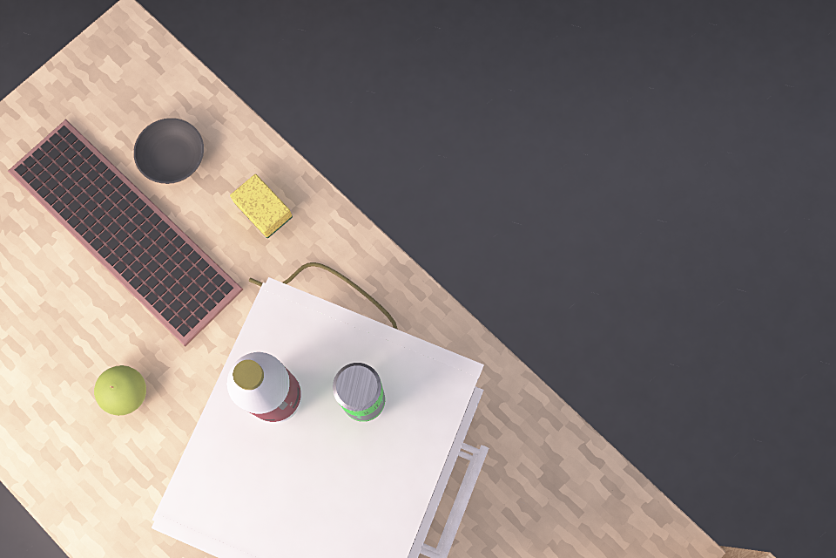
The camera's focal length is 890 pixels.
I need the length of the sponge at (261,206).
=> Around 0.10m.
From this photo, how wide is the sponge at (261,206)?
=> Around 0.06m.
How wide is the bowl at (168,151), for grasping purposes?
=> Around 0.12m.
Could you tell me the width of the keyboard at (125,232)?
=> Around 0.13m.
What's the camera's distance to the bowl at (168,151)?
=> Around 1.51m.
